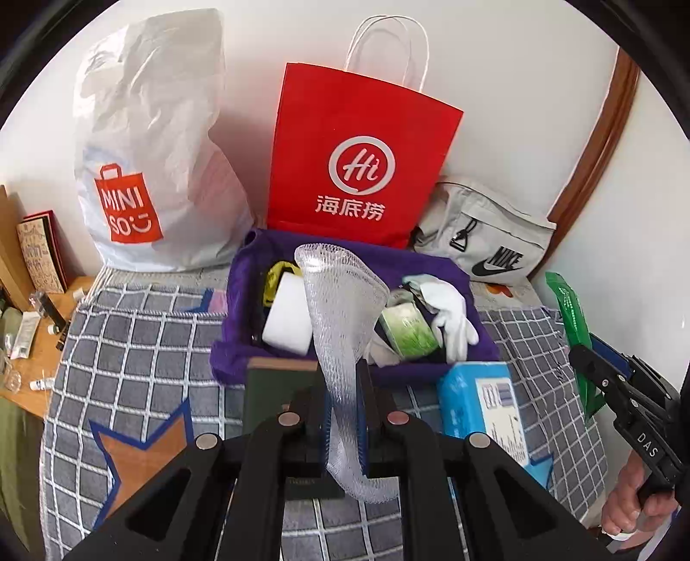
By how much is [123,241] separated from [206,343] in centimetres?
16.4

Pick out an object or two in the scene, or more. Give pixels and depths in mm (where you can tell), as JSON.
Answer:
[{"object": "white foam net sleeve", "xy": [345, 311]}, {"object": "purple bin", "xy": [242, 302], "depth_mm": 278}]

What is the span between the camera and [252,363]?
21.3 cm

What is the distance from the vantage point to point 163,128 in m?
0.16

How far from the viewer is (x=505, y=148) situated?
15.88 inches

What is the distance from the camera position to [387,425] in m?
0.07

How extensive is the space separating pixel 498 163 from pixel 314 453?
0.60 meters

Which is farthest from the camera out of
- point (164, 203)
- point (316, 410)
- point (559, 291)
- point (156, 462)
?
point (164, 203)

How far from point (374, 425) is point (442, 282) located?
0.31 m

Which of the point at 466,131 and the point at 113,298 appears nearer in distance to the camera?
the point at 113,298

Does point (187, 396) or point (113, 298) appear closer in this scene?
point (187, 396)

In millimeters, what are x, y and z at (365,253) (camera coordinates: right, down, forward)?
(38, -71, 395)

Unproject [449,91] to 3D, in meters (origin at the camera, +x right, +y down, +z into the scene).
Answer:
(0.184, -0.354, 0.316)

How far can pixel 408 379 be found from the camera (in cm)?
27.9

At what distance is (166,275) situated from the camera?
0.30 m

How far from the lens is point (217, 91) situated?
179mm

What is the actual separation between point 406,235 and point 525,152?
37.6 centimetres

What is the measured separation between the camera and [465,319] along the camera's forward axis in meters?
0.33
